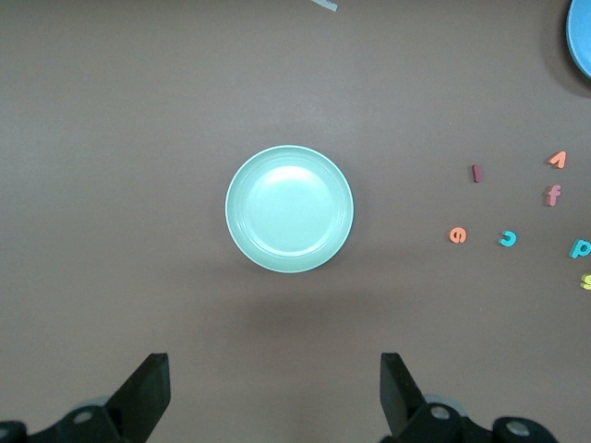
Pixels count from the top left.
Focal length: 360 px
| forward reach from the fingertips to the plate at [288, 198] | 0.417 m |
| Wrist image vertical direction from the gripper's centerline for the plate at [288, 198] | up |
